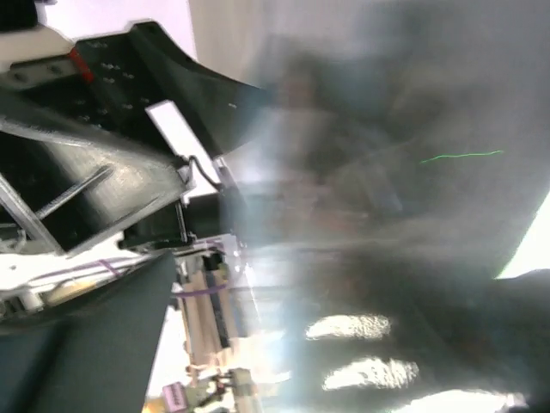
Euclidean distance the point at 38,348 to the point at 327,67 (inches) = 5.7
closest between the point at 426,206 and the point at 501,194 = point at 501,194
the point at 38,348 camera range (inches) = 2.5
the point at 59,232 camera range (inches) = 6.2
